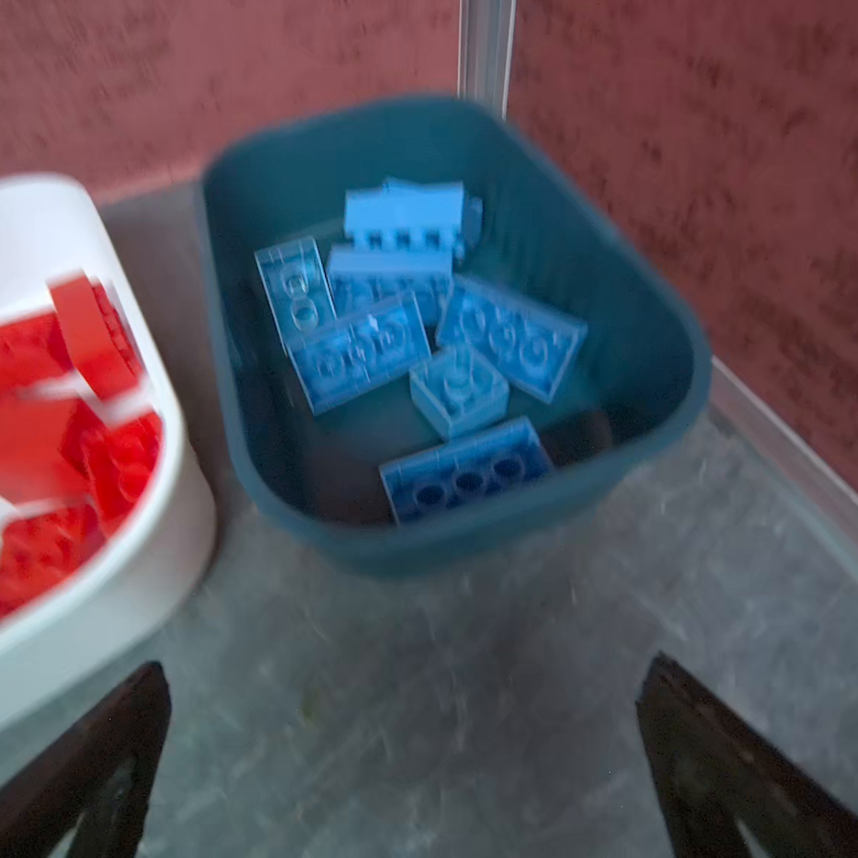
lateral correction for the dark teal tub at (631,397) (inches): right 3.9
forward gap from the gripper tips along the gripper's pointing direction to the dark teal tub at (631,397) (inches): 4.7
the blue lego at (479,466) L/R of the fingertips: right
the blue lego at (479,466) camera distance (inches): 7.6
